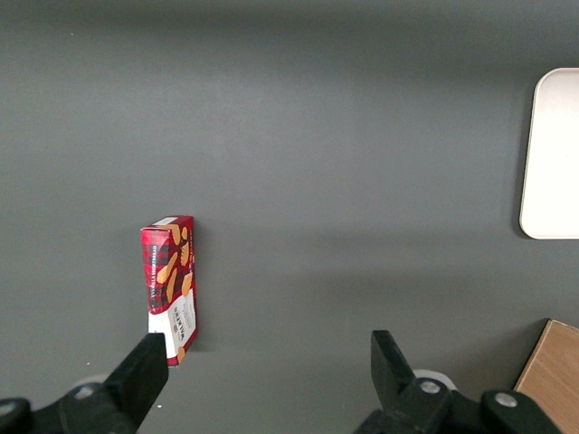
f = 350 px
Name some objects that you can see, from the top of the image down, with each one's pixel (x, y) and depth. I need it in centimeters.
1. white plastic tray: [550, 202]; 54.8 cm
2. red cookie box: [167, 245]; 45.1 cm
3. brown wooden box: [550, 376]; 53.6 cm

